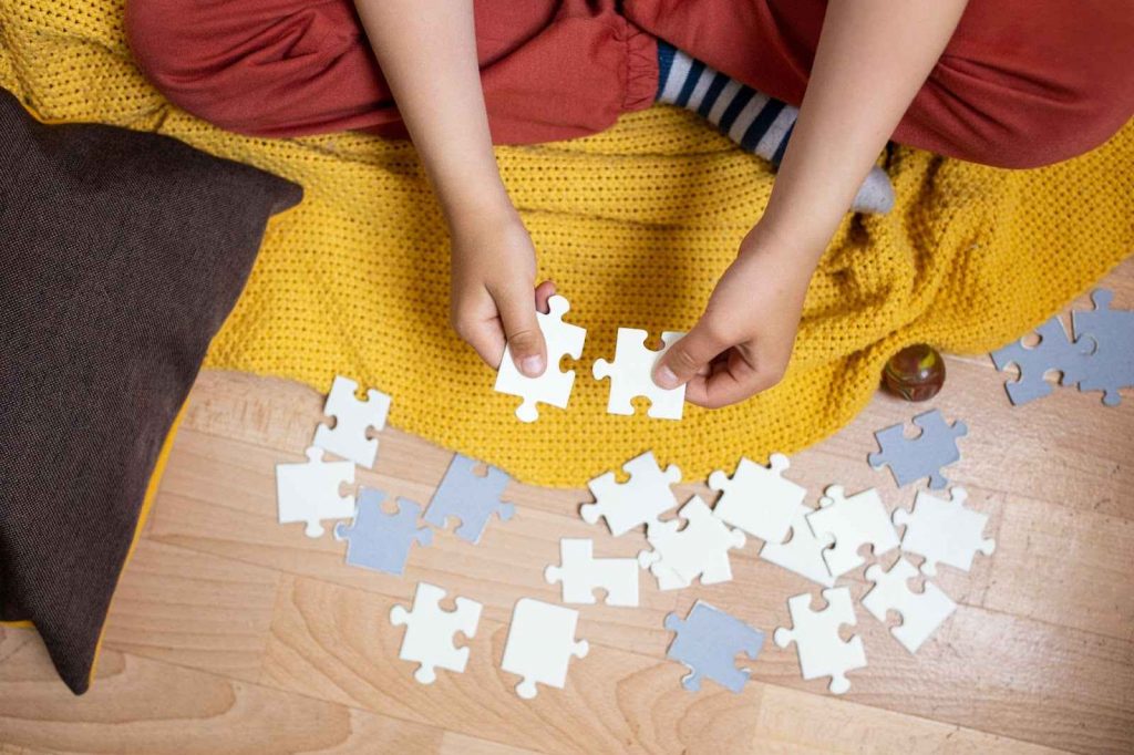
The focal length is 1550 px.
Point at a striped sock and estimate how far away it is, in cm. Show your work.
Position in the image: (748, 116)
Endpoints: (659, 62), (893, 205)
Size in pixels = √((893 − 659)² + (205 − 62)²) = 274 px
Physical size ≈ 14.4 cm
Distance = focal length × physical size ÷ size in pixels = 1550 × 14.4 ÷ 274 = 81.5 cm
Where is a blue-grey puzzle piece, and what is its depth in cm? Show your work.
Position in the image: (1043, 362)
Endpoints: (1004, 383), (1089, 341)
Size in pixels = √((1089 − 1004)² + (383 − 341)²) = 95 px
Physical size ≈ 5.1 cm
Distance = focal length × physical size ÷ size in pixels = 1550 × 5.1 ÷ 95 = 83.2 cm
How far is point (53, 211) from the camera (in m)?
0.778
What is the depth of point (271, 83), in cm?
77.3
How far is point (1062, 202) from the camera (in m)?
0.853
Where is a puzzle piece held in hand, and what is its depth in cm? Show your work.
Position in the image: (553, 374)
Endpoints: (521, 421), (569, 303)
Size in pixels = √((569 − 521)² + (421 − 303)²) = 127 px
Physical size ≈ 6.1 cm
Distance = focal length × physical size ÷ size in pixels = 1550 × 6.1 ÷ 127 = 74.4 cm
